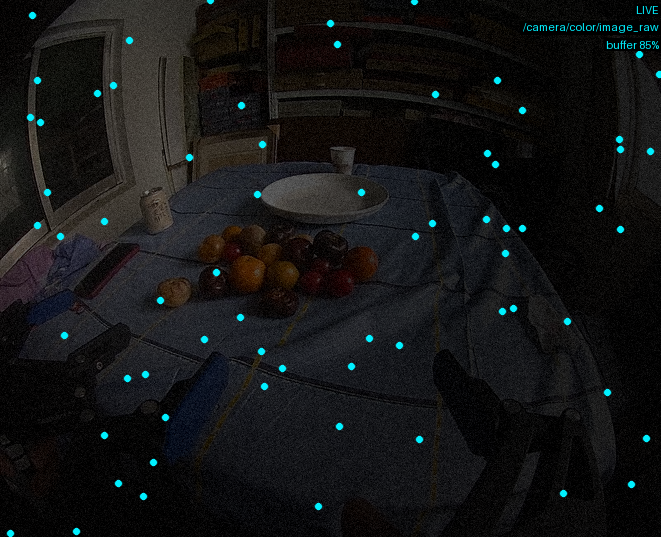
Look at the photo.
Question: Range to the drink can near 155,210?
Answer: 0.408 m.

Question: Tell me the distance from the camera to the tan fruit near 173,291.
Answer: 0.253 m.

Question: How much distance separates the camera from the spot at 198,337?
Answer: 0.229 m.

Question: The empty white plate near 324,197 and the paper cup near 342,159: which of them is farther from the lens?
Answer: The paper cup.

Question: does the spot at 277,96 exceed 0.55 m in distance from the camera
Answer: Yes.

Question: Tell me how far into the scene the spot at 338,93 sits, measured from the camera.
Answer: 1.179 m.

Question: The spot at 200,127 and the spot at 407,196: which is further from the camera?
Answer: The spot at 200,127.

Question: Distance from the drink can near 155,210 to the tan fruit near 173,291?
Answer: 0.277 m.

